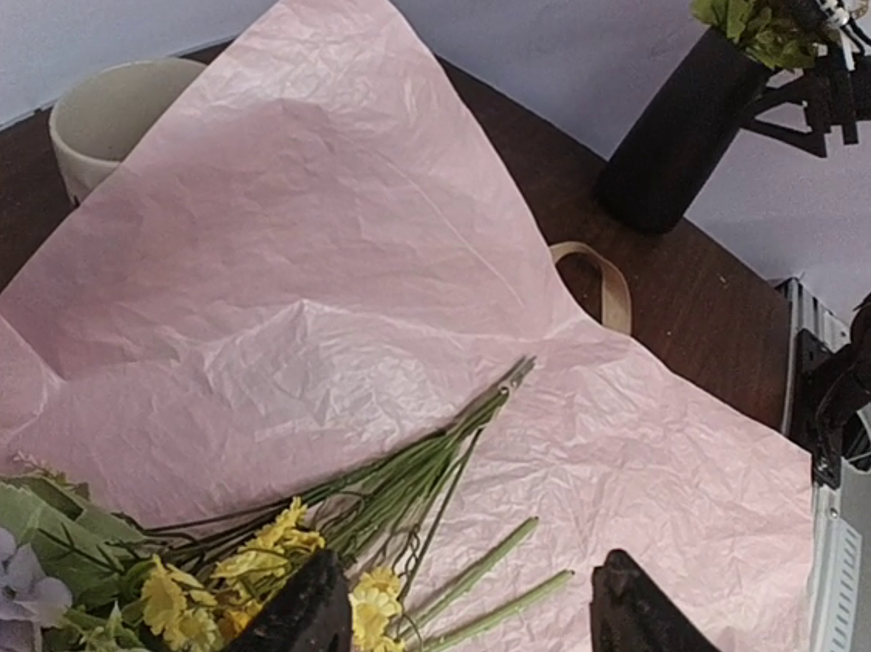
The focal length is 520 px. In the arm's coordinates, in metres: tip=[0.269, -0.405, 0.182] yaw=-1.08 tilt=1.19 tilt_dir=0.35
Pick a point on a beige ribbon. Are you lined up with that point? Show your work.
Beige ribbon: at (616, 298)
Spot straight below the gripper: (370, 633)
Offset right in the picture ≈ 0.184 m
Offset up in the picture ≈ 0.271 m
Picture right, in the arm's axes = (cos(yaw), sin(yaw)) = (cos(-1.08), sin(-1.08)) = (0.471, -0.882)
Picture up, in the arm's axes = (-sin(yaw), cos(yaw)) = (0.882, 0.471)
Move = offset right × picture right + offset up × picture up = 0.184 × (0.471, -0.882) + 0.271 × (0.882, 0.471) = (0.326, -0.035) m
New position = tip + move = (0.269, -0.405) + (0.326, -0.035) = (0.595, -0.440) m
Distance to move = √(0.326² + (-0.035)²) = 0.328 m
Lined up (within 0.02 m)? 0.328 ≥ 0.02, so no
